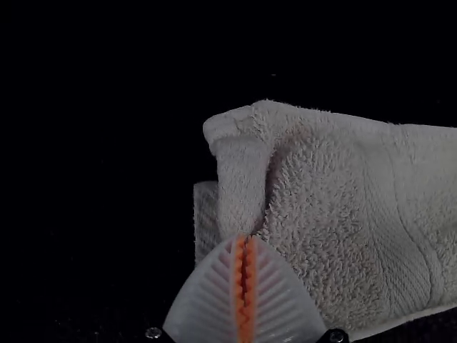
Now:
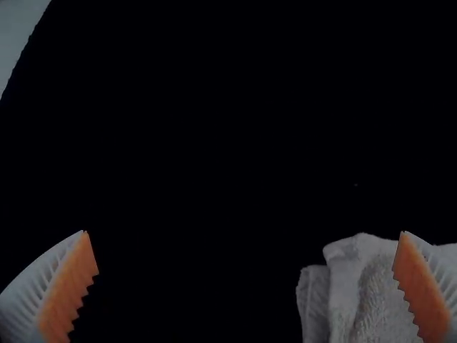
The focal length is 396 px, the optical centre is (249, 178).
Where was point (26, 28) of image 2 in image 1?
out of view
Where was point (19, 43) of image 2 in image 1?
out of view
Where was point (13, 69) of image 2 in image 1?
out of view
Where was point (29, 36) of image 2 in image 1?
out of view
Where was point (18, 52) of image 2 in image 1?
out of view
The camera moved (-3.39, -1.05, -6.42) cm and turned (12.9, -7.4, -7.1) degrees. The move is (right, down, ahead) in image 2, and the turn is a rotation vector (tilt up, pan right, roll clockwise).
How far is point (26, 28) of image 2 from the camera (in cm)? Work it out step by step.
Same point in image 1: out of view, so can't triangulate
Estimated depth ≈ 41.1 cm
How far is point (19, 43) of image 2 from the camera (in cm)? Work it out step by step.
Same point in image 1: out of view, so can't triangulate
Estimated depth ≈ 38.8 cm
